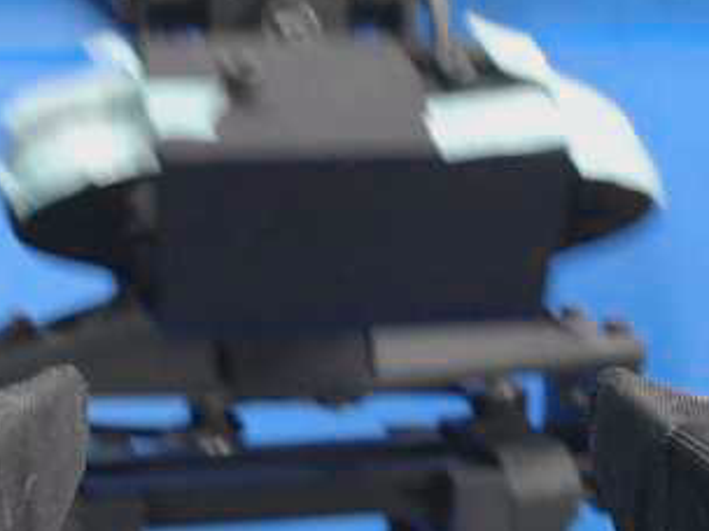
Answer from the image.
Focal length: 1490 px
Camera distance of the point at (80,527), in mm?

~228 mm

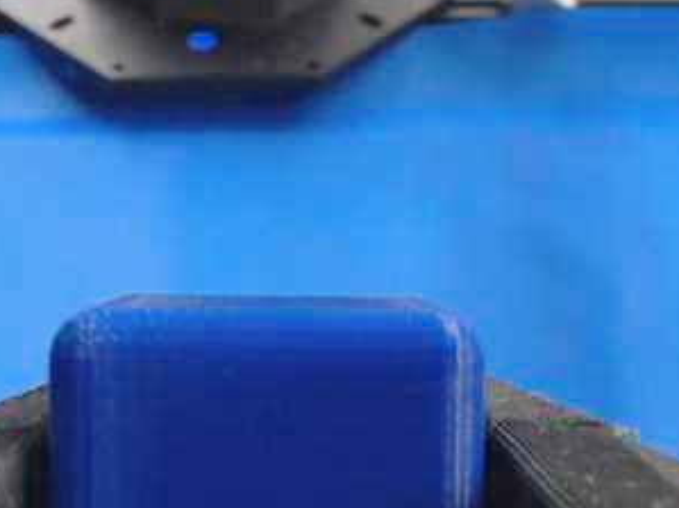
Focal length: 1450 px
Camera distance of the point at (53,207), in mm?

~540 mm

